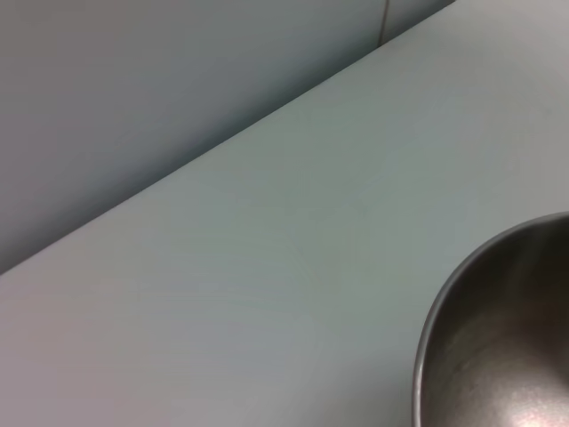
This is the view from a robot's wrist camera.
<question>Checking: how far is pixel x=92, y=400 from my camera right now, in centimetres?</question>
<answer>About 27.5 centimetres.</answer>
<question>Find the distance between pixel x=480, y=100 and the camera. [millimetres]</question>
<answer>Approximately 434 millimetres.</answer>
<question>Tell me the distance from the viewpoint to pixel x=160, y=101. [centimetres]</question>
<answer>34.6 centimetres from the camera.</answer>
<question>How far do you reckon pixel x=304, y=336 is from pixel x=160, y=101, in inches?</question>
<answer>Roughly 6.8 inches.</answer>
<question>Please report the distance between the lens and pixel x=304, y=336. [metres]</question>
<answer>The depth is 0.299 metres.</answer>
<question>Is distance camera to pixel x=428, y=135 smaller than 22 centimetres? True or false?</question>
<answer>false</answer>
